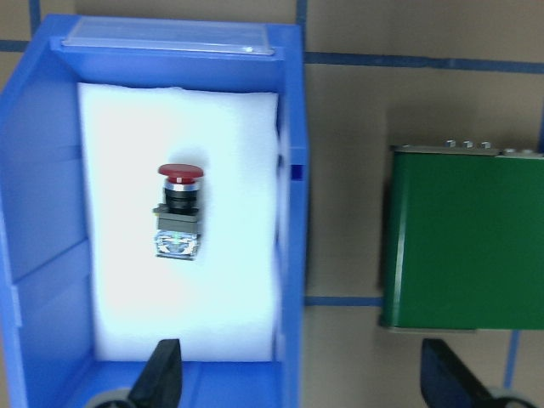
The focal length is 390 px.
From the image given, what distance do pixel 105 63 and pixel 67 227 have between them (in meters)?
0.137

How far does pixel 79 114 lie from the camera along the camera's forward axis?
0.336 meters

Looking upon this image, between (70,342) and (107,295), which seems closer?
(70,342)

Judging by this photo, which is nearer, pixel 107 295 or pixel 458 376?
pixel 458 376

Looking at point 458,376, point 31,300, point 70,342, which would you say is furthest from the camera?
point 70,342

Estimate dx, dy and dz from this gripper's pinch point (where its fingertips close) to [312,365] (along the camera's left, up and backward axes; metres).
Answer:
(-0.027, -0.116, -0.262)

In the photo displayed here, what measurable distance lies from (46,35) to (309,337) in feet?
1.183

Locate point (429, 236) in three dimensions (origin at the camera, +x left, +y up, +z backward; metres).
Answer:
(-0.128, -0.028, -0.327)

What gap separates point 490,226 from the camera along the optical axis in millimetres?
326

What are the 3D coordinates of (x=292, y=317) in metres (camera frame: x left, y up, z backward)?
(-0.013, -0.084, -0.288)

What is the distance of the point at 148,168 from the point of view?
0.356 meters

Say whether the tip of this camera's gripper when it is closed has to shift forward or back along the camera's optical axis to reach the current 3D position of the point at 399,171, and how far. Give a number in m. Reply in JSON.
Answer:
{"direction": "forward", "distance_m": 0.168}

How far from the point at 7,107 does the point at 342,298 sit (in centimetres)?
33.0

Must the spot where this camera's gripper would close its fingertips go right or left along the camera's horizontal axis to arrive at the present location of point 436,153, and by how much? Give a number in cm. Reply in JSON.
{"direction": "right", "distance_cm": 11.6}

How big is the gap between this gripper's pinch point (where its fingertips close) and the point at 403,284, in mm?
202

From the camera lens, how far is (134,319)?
1.264ft

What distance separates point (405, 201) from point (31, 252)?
29.0cm

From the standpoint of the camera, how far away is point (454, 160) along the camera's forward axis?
315mm

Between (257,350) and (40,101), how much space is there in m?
0.290

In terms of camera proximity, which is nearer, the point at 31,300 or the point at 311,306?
the point at 31,300

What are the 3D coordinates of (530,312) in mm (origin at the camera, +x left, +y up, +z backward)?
(-223, -95, -342)

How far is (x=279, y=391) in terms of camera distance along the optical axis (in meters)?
0.324

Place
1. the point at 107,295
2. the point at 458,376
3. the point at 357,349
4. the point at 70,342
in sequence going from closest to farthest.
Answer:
the point at 458,376 < the point at 70,342 < the point at 107,295 < the point at 357,349

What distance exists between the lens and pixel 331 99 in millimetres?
364

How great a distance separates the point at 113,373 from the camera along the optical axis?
373 mm

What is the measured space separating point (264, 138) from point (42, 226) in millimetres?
191

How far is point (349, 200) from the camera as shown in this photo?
0.386 meters
